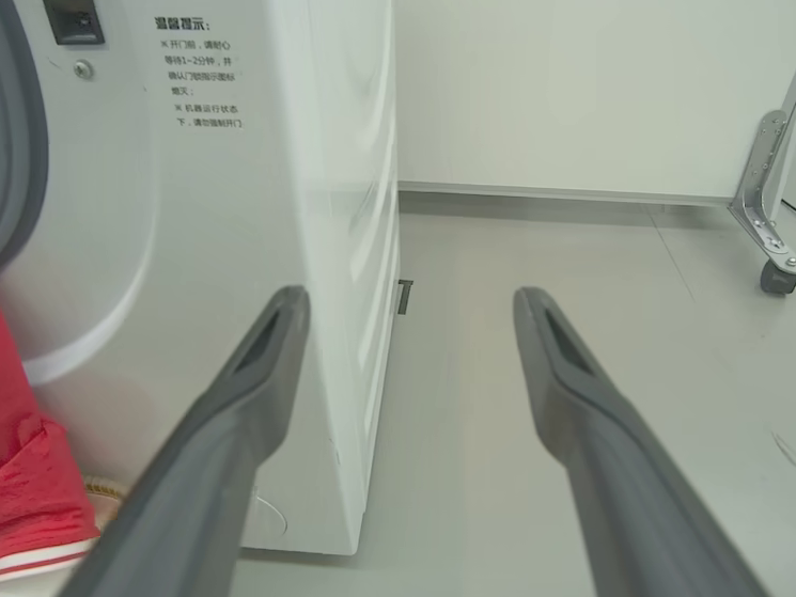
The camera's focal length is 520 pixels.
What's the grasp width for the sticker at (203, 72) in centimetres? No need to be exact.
3 cm
